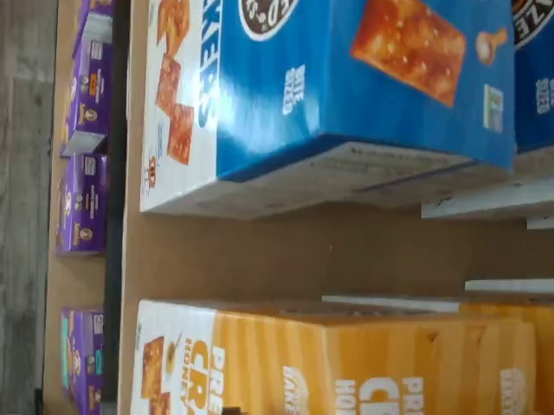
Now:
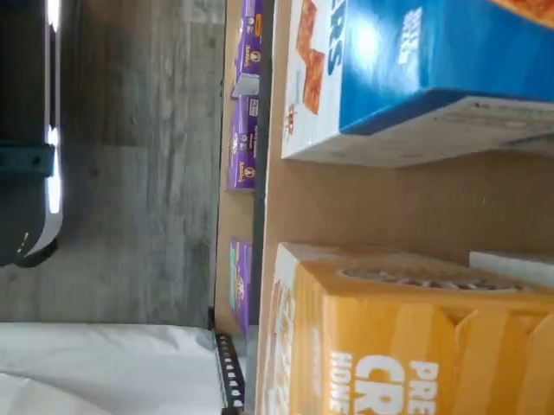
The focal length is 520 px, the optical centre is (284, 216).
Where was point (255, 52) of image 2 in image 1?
[91, 110]
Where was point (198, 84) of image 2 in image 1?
[22, 142]
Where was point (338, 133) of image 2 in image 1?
[214, 180]
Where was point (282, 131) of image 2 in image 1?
[141, 185]
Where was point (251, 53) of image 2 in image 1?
[86, 111]
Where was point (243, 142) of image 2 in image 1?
[78, 202]
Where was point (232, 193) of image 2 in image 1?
[63, 258]
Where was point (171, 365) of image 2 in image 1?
out of view
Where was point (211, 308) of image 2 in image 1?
[39, 389]
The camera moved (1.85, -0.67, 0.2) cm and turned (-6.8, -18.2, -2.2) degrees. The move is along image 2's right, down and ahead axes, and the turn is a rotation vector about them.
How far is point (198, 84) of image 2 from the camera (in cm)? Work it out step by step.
In image 1: (22, 142)
Lens distortion: small
Corrected for the turn = (22, 142) rotated by (6.8, 18.2, 2.2) degrees = (206, 81)
Disparity in x = 206 - 198 = 8 px, too small to triangulate
Estimated depth ≈ 103.7 cm
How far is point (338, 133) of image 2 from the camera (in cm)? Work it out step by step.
In image 1: (214, 180)
Lens distortion: small
Corrected for the turn = (214, 180) rotated by (6.8, 18.2, 2.2) degrees = (384, 117)
Disparity in x = 384 - 338 = 46 px
Pixels from centre = 384 - 284 = 100 px
Depth = (focal length * move right - pixels from centre * move ahead) / disparity = (520 * 1.85 - 100 * 0.2) / 46 = (962 - 20) / 46 = 942 / 46 = 20.5 cm
